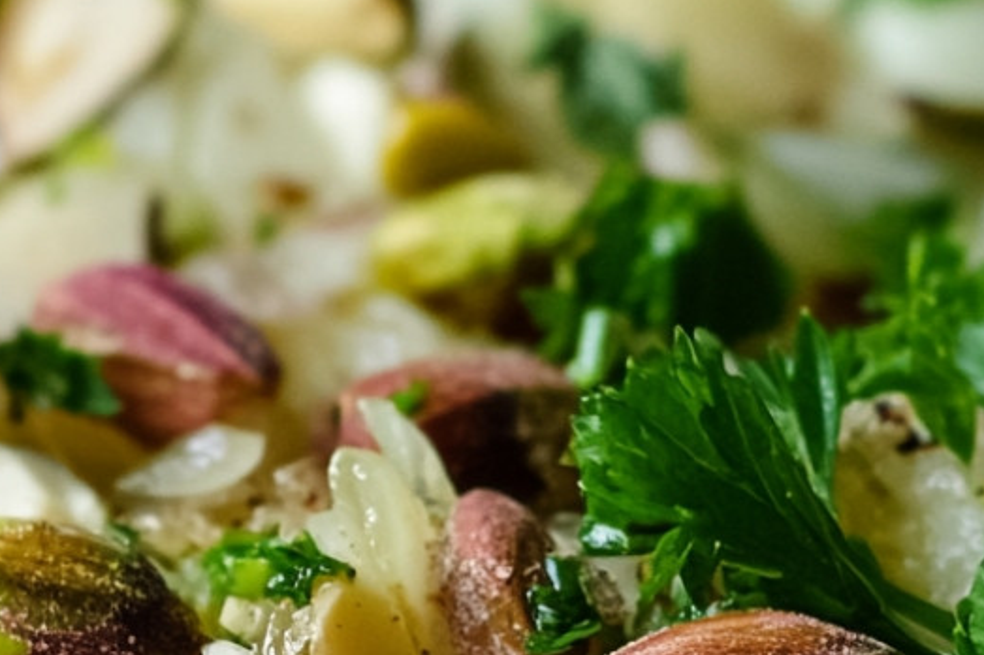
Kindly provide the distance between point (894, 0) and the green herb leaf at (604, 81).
27 mm.

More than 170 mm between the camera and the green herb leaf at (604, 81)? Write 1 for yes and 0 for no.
1

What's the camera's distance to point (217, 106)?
224 mm.

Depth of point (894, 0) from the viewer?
234 mm.

